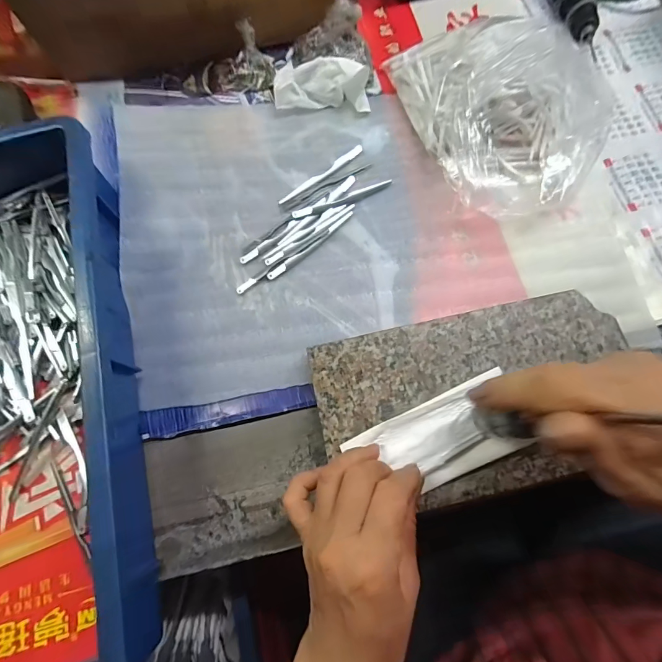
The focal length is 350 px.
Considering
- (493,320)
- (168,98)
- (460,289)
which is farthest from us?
(168,98)

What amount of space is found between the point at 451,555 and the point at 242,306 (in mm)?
327

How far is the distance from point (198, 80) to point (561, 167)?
1.307ft

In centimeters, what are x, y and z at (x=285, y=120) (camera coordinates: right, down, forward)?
(-4.9, -22.5, 37.9)

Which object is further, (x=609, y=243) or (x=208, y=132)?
(x=208, y=132)

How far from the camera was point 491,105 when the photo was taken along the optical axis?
348mm

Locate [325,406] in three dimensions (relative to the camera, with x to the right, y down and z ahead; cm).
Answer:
(-0.4, 5.8, 26.9)

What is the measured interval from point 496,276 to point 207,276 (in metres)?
0.271

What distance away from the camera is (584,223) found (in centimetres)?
33.9

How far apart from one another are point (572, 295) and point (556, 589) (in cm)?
24.7

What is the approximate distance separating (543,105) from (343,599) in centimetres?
44.2

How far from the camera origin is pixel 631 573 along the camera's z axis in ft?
1.012

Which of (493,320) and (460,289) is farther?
(460,289)

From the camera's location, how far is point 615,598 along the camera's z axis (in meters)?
0.273

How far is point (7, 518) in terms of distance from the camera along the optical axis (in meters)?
0.280

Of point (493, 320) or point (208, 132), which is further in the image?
point (208, 132)

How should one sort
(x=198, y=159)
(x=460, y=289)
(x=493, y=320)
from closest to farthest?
(x=493, y=320) → (x=460, y=289) → (x=198, y=159)

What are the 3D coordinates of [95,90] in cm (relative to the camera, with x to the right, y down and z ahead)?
(-27.0, -27.7, 40.6)

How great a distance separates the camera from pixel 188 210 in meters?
0.352

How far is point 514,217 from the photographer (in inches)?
13.49

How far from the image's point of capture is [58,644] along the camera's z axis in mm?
255

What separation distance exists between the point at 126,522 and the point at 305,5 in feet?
1.640

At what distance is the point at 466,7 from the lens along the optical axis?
16.68 inches
